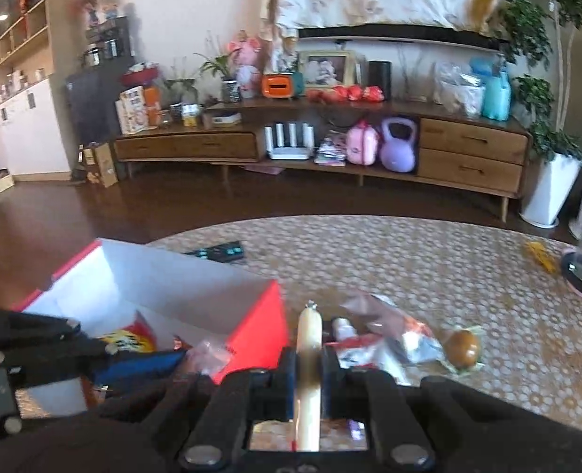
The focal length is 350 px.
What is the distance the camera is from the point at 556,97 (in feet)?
3.986

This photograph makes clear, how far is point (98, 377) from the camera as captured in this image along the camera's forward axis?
148 mm

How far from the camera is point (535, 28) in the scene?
3.432 ft

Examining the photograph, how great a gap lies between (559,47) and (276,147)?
159.2cm

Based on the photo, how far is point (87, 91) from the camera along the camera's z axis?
2.092 metres

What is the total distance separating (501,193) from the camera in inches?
56.41

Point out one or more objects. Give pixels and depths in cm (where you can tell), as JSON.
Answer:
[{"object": "gold lace cloth", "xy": [527, 375]}, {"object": "wooden sideboard", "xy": [457, 154], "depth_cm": 144.2}, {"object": "yellow packet", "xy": [132, 339], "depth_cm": 35.0}, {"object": "dark remote", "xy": [222, 251], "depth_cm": 53.7}, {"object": "cream sausage stick", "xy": [308, 342]}, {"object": "brown round snack", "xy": [461, 346], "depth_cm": 32.5}]

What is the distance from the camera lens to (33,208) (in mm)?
2288

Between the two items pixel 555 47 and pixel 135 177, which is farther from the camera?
pixel 135 177

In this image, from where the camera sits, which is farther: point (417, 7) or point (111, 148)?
point (111, 148)

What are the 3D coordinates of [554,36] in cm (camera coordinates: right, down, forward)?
(117.1, -96.6, 106.5)

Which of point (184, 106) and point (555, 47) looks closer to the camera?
point (555, 47)

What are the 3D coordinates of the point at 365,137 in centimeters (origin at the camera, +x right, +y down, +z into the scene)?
(35.1, -48.5, 162.7)

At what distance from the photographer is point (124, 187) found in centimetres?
226.5

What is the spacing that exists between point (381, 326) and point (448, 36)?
1.631m

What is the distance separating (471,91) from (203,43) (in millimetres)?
1611

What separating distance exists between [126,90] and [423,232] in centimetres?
222.0

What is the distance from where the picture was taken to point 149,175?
2.382 m
